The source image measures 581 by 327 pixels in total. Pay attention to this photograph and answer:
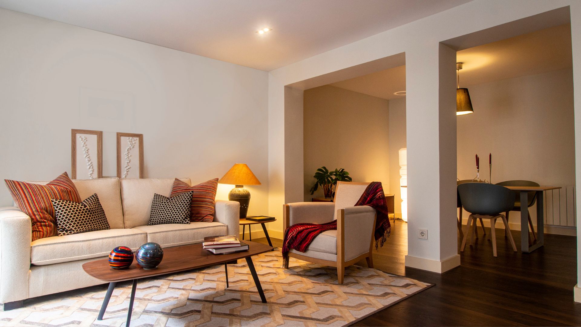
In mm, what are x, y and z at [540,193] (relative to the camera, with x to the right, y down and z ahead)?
(3091, 372, 4391)

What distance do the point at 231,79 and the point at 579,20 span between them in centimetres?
374

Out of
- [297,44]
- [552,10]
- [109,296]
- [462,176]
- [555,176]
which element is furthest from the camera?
[462,176]

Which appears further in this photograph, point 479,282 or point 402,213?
point 402,213

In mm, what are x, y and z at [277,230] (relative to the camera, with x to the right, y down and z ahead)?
(-192, 978, 5184)

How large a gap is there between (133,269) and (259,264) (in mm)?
1707

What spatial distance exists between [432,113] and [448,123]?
227 millimetres

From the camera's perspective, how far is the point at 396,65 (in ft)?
13.5

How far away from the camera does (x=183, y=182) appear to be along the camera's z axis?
13.1 ft

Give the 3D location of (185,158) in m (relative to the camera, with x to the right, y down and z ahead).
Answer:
(-1.31, -0.06, 4.44)

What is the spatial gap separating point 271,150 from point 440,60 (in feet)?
8.82

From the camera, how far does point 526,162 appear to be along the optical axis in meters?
5.88

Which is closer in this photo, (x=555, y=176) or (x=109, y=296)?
(x=109, y=296)

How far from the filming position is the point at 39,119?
3.41m

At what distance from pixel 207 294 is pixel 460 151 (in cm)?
563

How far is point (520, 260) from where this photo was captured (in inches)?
147

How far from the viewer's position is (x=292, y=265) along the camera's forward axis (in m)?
3.54

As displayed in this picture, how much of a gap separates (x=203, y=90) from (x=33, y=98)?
6.06ft

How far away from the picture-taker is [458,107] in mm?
5062

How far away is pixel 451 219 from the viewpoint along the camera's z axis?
3.49 metres

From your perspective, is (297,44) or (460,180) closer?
(297,44)

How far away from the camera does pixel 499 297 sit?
2.62m

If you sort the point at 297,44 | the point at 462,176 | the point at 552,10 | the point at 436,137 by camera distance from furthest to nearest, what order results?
the point at 462,176, the point at 297,44, the point at 436,137, the point at 552,10
